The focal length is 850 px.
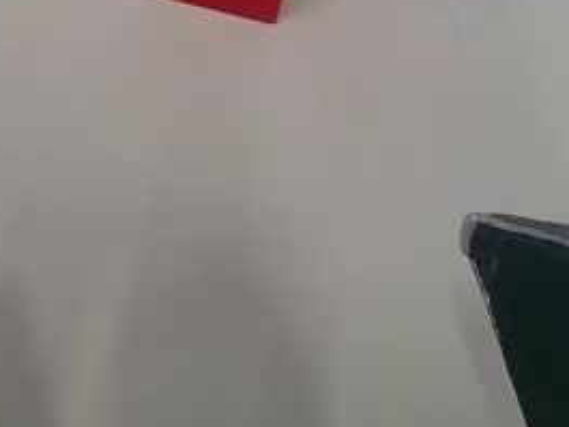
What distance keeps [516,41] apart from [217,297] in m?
0.100

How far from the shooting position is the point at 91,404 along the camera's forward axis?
0.382 ft

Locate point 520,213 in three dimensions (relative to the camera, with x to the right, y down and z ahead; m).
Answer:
(0.040, 0.000, 0.157)

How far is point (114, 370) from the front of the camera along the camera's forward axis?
12.0 centimetres

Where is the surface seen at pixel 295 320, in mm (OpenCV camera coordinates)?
(1, 16, 132)

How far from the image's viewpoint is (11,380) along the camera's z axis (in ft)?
0.379

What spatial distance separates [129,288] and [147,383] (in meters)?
0.016

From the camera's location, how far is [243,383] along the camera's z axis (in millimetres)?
123

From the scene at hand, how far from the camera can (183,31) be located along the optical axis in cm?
17.4

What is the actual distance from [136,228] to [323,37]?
0.224 feet

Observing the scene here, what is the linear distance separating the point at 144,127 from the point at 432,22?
7.5 cm

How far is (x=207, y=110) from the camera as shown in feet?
0.524

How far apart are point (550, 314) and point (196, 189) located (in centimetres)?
6.9

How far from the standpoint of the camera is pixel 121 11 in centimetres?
17.4

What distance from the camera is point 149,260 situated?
13.3cm

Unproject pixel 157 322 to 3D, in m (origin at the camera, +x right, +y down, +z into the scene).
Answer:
(-0.019, 0.016, 0.127)

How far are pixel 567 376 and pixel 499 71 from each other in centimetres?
10.8

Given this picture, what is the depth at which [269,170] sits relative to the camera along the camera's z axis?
0.152 metres
